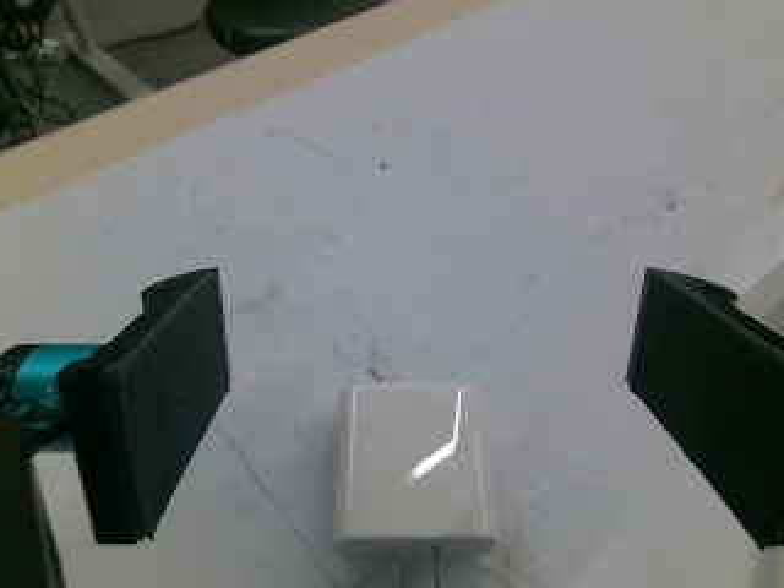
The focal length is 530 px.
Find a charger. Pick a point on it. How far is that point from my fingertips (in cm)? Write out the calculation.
Where the fingertips would meet: pixel (427, 329), depth ≈ 11.4 cm
Charger: pixel (439, 415), depth ≈ 16.8 cm
Forward = object depth - fingertip depth = 16.8 - 11.4 = 5.4 cm
Right of the fingertips ≈ 0.8 cm
Down from the fingertips ≈ 3.1 cm
Total distance = √(forward² + right² + down²) = √(5.4² + 0.8² + 3.1²) = 6.3 cm
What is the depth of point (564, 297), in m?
0.23
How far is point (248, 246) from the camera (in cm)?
24.9
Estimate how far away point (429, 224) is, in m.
0.26
